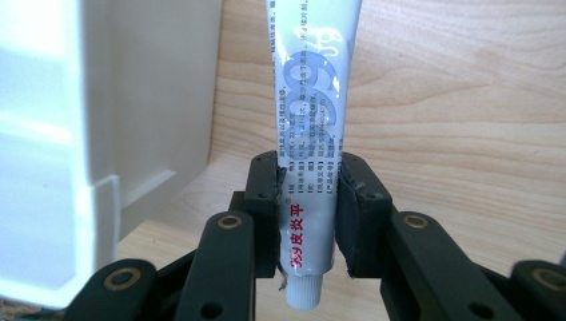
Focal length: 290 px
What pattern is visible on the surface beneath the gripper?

A light wood grain.

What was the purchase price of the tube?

The price of the tube cannot be determined from the photo.

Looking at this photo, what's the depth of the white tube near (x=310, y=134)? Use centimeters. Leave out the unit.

8.6

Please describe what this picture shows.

A black gripper holds a pale tube with printed text and a ribbed cap above a light wooden surface, with a white container to the left.

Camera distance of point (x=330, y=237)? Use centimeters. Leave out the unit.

9.6

